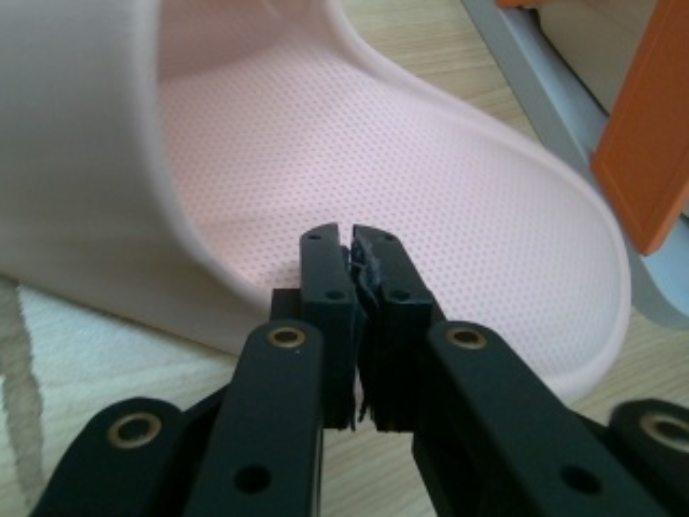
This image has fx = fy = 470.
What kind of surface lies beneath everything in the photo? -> A light wood-look floor
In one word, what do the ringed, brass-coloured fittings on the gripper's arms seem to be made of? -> Metal
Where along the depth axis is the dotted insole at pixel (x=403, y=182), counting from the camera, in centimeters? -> 13.8 cm
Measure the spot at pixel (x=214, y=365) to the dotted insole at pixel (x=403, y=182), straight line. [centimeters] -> 7.4 cm
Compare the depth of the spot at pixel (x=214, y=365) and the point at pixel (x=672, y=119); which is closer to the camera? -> The spot at pixel (x=214, y=365)
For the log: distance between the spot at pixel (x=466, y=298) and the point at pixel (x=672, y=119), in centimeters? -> 9.8 cm
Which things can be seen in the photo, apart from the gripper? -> A pale pink slipper, part of a whitish rug or mat, and a blue-grey and orange object.
